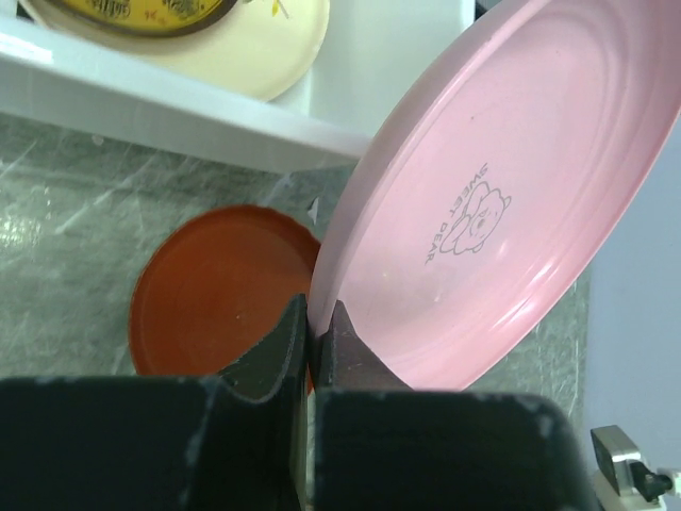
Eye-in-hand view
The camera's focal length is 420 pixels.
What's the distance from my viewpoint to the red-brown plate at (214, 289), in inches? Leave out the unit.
12.6
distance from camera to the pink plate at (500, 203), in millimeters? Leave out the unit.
182
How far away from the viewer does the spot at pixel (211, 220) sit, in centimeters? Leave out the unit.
31.3
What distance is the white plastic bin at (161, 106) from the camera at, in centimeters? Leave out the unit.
14.8
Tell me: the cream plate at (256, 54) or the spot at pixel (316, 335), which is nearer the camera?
spot at pixel (316, 335)
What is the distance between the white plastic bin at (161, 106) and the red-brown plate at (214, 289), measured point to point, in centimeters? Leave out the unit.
19.1
